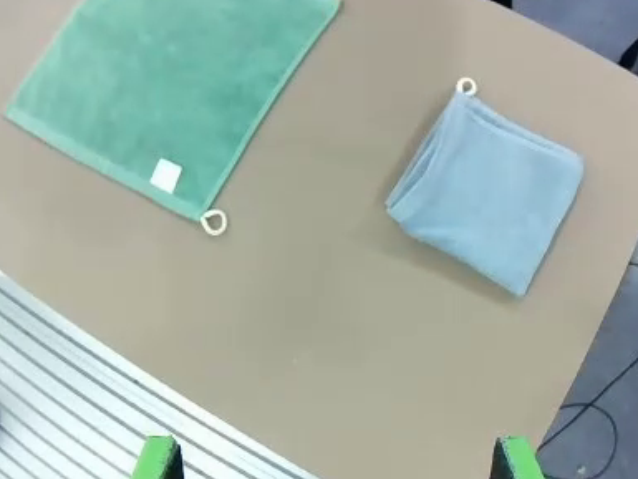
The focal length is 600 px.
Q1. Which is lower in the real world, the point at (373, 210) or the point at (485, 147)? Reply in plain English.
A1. It's the point at (373, 210).

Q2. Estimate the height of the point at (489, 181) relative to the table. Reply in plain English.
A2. Its height is 1.4 inches.

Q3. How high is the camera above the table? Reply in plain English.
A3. The camera is at 25.1 inches.

